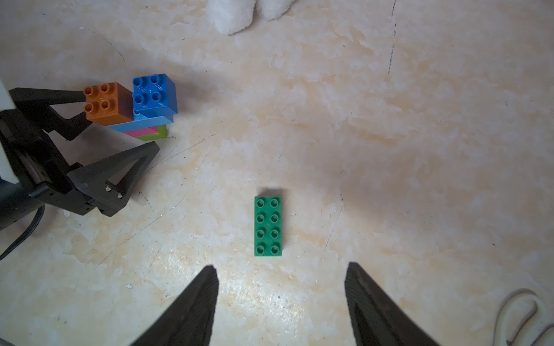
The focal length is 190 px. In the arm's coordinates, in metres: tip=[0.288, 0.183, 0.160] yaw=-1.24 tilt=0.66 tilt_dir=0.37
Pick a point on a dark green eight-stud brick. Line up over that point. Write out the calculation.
Dark green eight-stud brick: at (267, 226)
Spot straight below the gripper: (282, 240)
Offset right in the picture ≈ -0.017 m
Offset up in the picture ≈ 0.015 m
Picture right, in the arm's axes = (cos(yaw), sin(yaw)) = (cos(-1.24), sin(-1.24)) = (0.325, -0.946)
Picture up, in the arm's axes = (-sin(yaw), cos(yaw)) = (0.946, 0.325)
Move = offset right × picture right + offset up × picture up = -0.017 × (0.325, -0.946) + 0.015 × (0.946, 0.325) = (0.009, 0.021) m
Target = tip + move = (0.288, 0.183) + (0.009, 0.021) = (0.297, 0.204) m
Length of the move = √(0.009² + 0.021²) = 0.023 m
Already lined up (within 0.02 m)? 0.023 ≥ 0.02, so no
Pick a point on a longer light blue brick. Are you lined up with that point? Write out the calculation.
Longer light blue brick: at (140, 122)
Spot straight below the gripper: (282, 240)
Offset right in the picture ≈ -0.150 m
Offset up in the picture ≈ 0.117 m
Picture right, in the arm's axes = (cos(yaw), sin(yaw)) = (cos(-1.24), sin(-1.24)) = (0.325, -0.946)
Picture up, in the arm's axes = (-sin(yaw), cos(yaw)) = (0.946, 0.325)
Move = offset right × picture right + offset up × picture up = -0.150 × (0.325, -0.946) + 0.117 × (0.946, 0.325) = (0.062, 0.180) m
Target = tip + move = (0.288, 0.183) + (0.062, 0.180) = (0.350, 0.363) m
Length of the move = √(0.062² + 0.180²) = 0.190 m
Lined up (within 0.02 m)? 0.190 ≥ 0.02, so no
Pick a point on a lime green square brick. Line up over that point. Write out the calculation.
Lime green square brick: at (160, 133)
Spot straight below the gripper: (282, 240)
Offset right in the picture ≈ -0.155 m
Offset up in the picture ≈ 0.121 m
Picture right, in the arm's axes = (cos(yaw), sin(yaw)) = (cos(-1.24), sin(-1.24)) = (0.325, -0.946)
Picture up, in the arm's axes = (-sin(yaw), cos(yaw)) = (0.946, 0.325)
Move = offset right × picture right + offset up × picture up = -0.155 × (0.325, -0.946) + 0.121 × (0.946, 0.325) = (0.064, 0.186) m
Target = tip + move = (0.288, 0.183) + (0.064, 0.186) = (0.352, 0.369) m
Length of the move = √(0.064² + 0.186²) = 0.197 m
Already lined up (within 0.02 m)? 0.197 ≥ 0.02, so no
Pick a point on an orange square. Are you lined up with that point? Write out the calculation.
Orange square: at (104, 103)
Spot straight below the gripper: (282, 240)
Offset right in the picture ≈ -0.172 m
Offset up in the picture ≈ 0.126 m
Picture right, in the arm's axes = (cos(yaw), sin(yaw)) = (cos(-1.24), sin(-1.24)) = (0.325, -0.946)
Picture up, in the arm's axes = (-sin(yaw), cos(yaw)) = (0.946, 0.325)
Move = offset right × picture right + offset up × picture up = -0.172 × (0.325, -0.946) + 0.126 × (0.946, 0.325) = (0.063, 0.204) m
Target = tip + move = (0.288, 0.183) + (0.063, 0.204) = (0.351, 0.387) m
Length of the move = √(0.063² + 0.204²) = 0.214 m
Lined up (within 0.02 m)? 0.214 ≥ 0.02, so no
